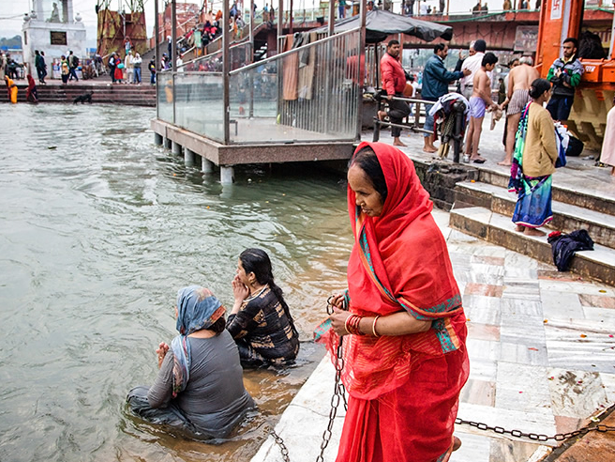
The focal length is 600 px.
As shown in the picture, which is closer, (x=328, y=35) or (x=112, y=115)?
(x=328, y=35)

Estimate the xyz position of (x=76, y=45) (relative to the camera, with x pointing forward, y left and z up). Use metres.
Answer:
(40.77, 15.24, 12.20)

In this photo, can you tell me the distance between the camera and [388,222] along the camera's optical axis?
2277 mm

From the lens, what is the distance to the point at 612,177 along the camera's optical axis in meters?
8.39

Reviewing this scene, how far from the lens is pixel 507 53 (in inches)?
1428

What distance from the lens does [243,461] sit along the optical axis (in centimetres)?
370

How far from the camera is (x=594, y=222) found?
6.45m

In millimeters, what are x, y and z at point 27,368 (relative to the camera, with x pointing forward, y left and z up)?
(4938, 2282, -1123)

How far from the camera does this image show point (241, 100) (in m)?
10.5

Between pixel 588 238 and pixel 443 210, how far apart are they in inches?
118

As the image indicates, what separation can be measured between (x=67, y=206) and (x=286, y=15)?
2728cm

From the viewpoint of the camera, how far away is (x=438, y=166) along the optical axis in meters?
9.37

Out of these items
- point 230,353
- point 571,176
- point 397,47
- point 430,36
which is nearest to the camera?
point 230,353

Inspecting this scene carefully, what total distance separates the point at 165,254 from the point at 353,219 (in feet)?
18.5

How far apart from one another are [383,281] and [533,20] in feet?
102

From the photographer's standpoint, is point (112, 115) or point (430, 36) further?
point (112, 115)

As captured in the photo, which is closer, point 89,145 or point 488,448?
point 488,448

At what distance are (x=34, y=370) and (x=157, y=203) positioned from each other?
5.57 meters

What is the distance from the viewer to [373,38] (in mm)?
14808

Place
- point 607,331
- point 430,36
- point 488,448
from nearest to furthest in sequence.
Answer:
point 488,448 < point 607,331 < point 430,36

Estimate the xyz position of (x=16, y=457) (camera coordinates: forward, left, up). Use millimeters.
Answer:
(3820, 1846, -1438)

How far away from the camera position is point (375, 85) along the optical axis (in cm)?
1525

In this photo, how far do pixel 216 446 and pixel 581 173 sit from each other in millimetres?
7129
